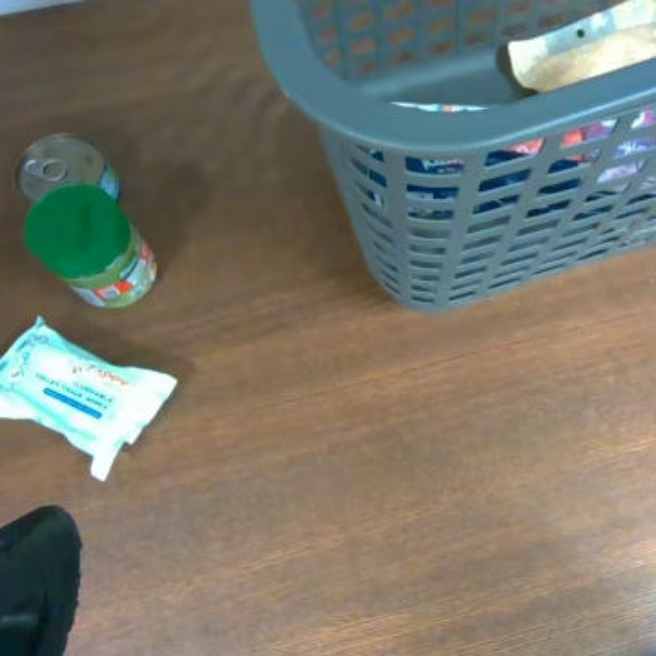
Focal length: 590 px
1. How do I get the container seen at <84, 239> to the location of the can seen at <61, 163>? Answer in camera directions: left/right, up/down, forward/back. Answer in centimeters.
6.4 centimeters to the left / 7.7 centimeters up / 7.9 centimeters forward
2. Based on the image, is the container seen at <84, 239> more than 14 centimeters across? True or false?
false
